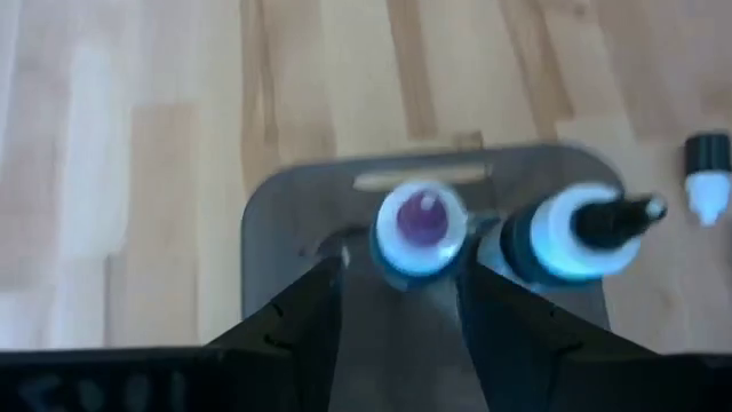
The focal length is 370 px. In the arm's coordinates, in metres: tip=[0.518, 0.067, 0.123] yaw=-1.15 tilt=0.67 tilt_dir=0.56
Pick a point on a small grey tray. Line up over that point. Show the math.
Small grey tray: pixel (405, 366)
Spot straight below the gripper: (409, 302)
Gap right in the image: about -0.003 m
Gap up in the image: about -0.034 m
Image right, in the arm's axes = (cos(yaw), sin(yaw)) = (cos(-1.15), sin(-1.15)) = (0.408, -0.913)
Image up, in the arm's axes = (-sin(yaw), cos(yaw)) = (0.913, 0.408)
Move = gap right * image right + gap up * image up = -0.003 * (0.408, -0.913) + (-0.034) * (0.913, 0.408) = (-0.032, -0.011) m
Goal = tip + move = (0.518, 0.067) + (-0.032, -0.011) = (0.486, 0.056) m
Distance to move = sqrt((-0.032)^2 + (-0.011)^2) = 0.034 m
Lined up already (within 0.02 m)? 0.034 >= 0.02, so no
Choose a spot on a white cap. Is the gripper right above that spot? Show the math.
White cap: pixel (707, 183)
Spot straight below the gripper: (409, 302)
Gap right in the image: about 0.164 m
Gap up in the image: about 0.060 m
Image right, in the arm's axes = (cos(yaw), sin(yaw)) = (cos(-1.15), sin(-1.15)) = (0.408, -0.913)
Image up, in the arm's axes = (-sin(yaw), cos(yaw)) = (0.913, 0.408)
Move = gap right * image right + gap up * image up = 0.164 * (0.408, -0.913) + 0.060 * (0.913, 0.408) = (0.122, -0.125) m
Goal = tip + move = (0.518, 0.067) + (0.122, -0.125) = (0.640, -0.058) m
Distance to move = sqrt(0.122^2 + (-0.125)^2) = 0.175 m
Lined up (within 0.02 m)? 0.175 >= 0.02, so no
